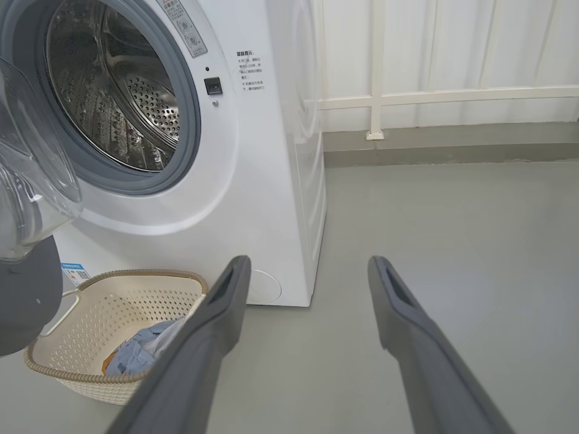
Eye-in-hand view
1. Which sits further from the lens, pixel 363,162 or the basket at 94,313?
pixel 363,162
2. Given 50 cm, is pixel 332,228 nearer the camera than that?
no
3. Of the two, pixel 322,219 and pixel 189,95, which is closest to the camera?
pixel 189,95
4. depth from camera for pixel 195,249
roughly 56.4 cm
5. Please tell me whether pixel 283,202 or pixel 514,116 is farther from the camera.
pixel 514,116
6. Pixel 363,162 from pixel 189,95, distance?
roughly 85.0 cm
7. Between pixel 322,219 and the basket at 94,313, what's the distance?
roughly 57.2 cm
